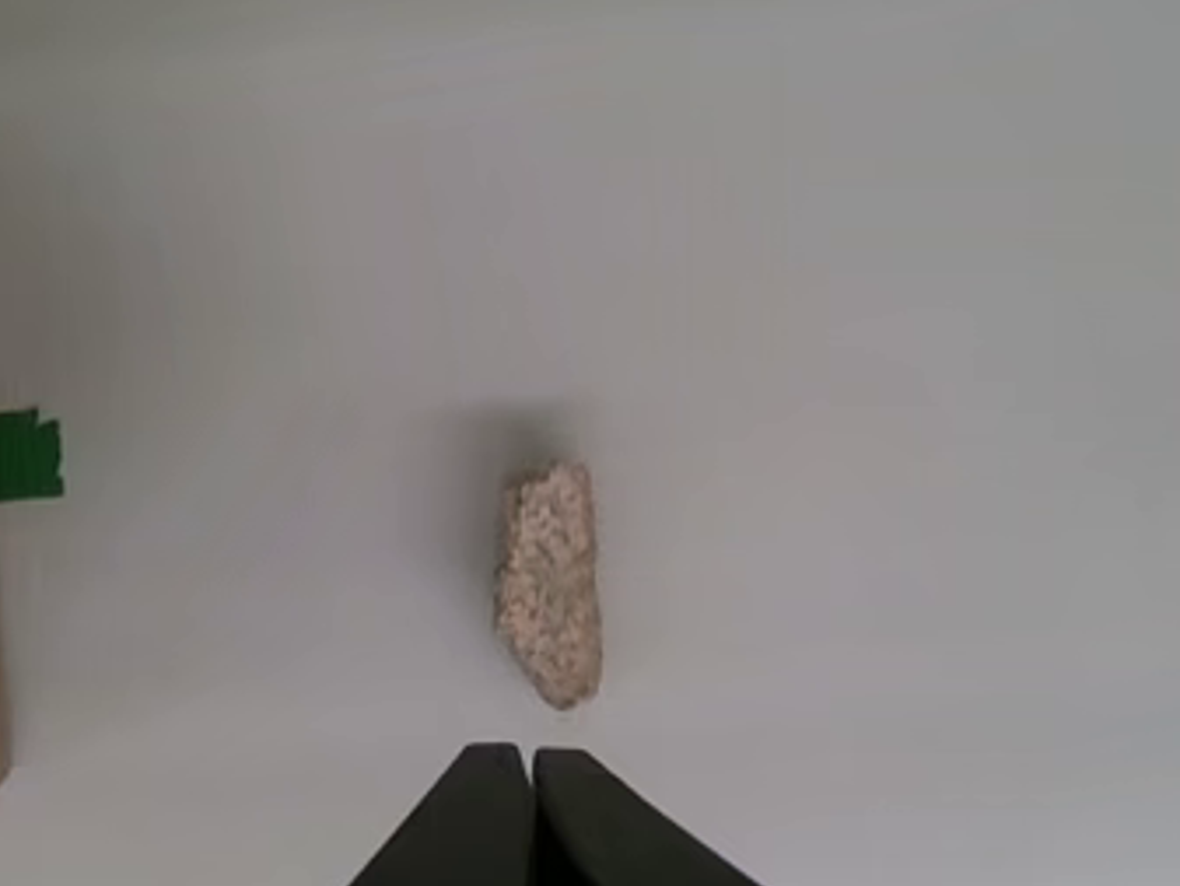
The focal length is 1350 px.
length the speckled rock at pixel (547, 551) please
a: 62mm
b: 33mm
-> a
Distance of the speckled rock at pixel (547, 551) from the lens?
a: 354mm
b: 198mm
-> a
